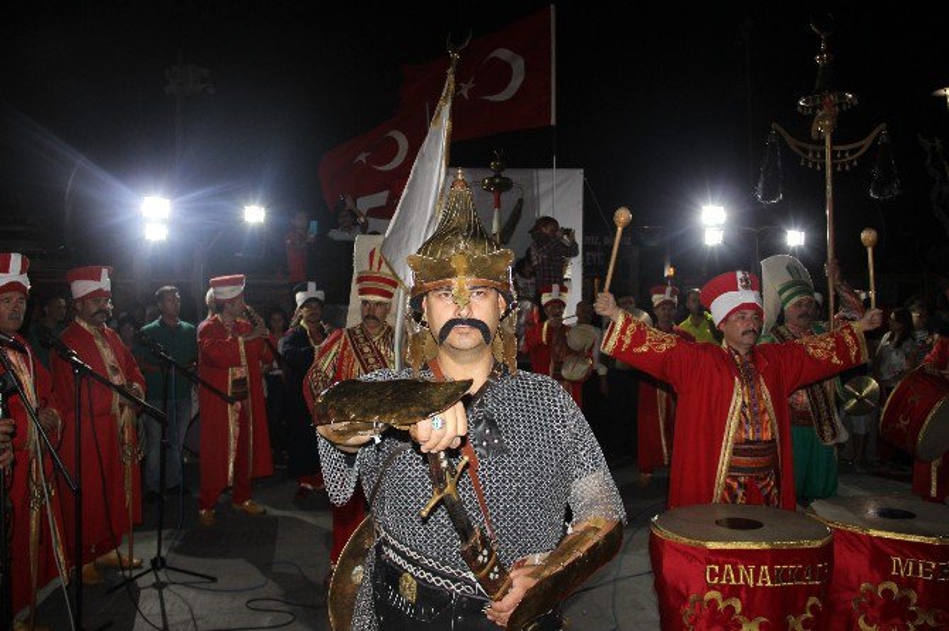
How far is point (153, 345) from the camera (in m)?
4.967
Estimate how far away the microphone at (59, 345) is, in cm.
397.8
